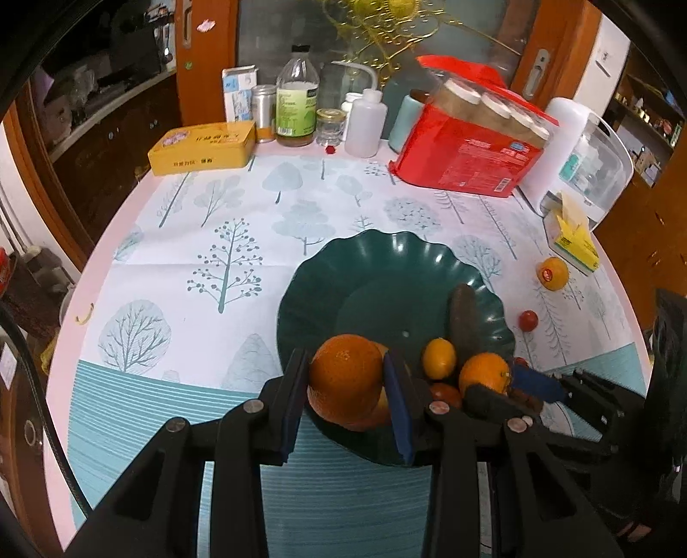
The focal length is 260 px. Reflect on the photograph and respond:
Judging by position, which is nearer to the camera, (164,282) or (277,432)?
(277,432)

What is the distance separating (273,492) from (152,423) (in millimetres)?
123

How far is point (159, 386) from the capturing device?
0.189m

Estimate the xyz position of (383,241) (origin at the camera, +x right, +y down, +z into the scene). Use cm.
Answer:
(4.7, -5.6, 29.0)

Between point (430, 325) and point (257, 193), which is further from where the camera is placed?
point (257, 193)

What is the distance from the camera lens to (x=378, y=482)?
17.7cm

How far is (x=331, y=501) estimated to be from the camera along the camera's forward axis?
163 millimetres

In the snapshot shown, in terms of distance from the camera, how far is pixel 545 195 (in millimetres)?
410

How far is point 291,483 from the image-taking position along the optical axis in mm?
168

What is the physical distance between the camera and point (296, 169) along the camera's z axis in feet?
1.277

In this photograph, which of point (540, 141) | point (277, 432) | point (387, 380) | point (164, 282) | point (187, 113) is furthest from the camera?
point (187, 113)

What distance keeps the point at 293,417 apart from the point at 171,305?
0.227 meters

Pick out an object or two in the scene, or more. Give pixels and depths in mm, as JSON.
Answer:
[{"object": "orange", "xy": [346, 376], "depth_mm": 108}]

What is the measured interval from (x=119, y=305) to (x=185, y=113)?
1.589ft

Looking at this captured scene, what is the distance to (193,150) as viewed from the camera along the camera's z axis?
0.332m

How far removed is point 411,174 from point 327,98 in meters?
0.253

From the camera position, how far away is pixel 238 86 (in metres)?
0.360

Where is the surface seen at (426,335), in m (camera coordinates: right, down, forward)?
(0.084, 0.045, 0.253)
